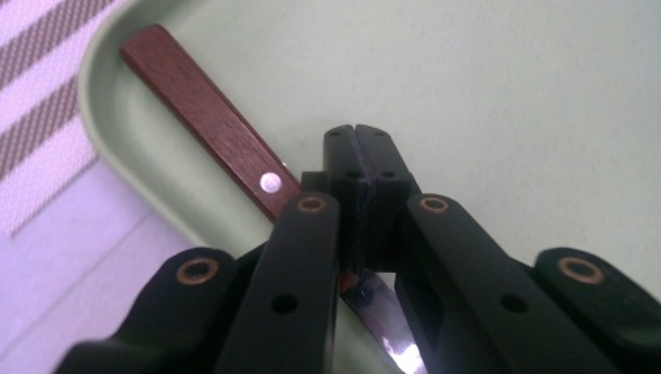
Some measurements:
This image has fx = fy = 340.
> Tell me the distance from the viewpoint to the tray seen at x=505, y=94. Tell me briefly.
Approximately 11.9 centimeters.
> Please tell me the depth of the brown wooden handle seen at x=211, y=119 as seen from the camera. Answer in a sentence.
It's roughly 10.5 centimeters from the lens.
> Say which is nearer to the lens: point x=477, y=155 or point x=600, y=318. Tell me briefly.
Point x=600, y=318, it seems.
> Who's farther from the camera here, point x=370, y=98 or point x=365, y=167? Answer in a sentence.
The farther one is point x=370, y=98.
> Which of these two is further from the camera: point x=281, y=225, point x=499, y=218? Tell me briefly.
Farther: point x=499, y=218
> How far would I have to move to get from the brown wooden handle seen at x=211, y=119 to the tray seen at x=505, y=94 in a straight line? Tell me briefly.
Just about 10.1 centimeters.
